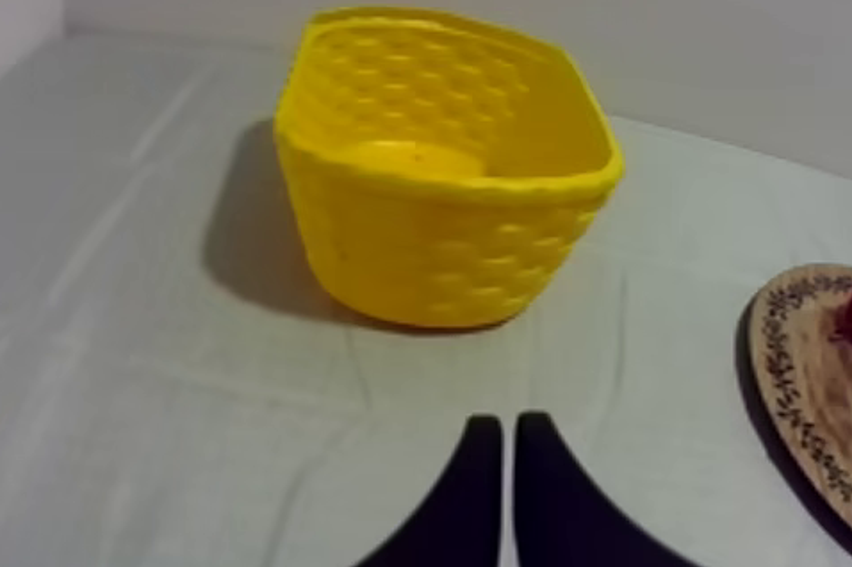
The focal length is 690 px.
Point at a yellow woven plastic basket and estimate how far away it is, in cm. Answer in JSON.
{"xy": [448, 148], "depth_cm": 55.6}
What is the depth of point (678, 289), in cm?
50.6
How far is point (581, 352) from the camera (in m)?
0.43
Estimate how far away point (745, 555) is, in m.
0.33
